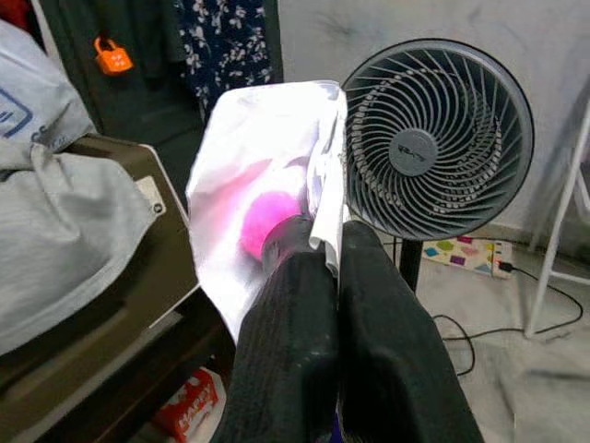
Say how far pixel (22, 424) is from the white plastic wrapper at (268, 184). Going straight from pixel (22, 424) to the white plastic wrapper at (268, 184) covers 0.391 m.
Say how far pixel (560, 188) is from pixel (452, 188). Going straight from pixel (560, 188) to pixel (452, 188) covers 0.934 m.
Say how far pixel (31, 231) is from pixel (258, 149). Going straight from pixel (31, 231) to pixel (258, 149) covers 0.304 m.
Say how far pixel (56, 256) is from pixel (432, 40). Going straight from pixel (56, 256) to pixel (432, 40) covers 0.463 m.
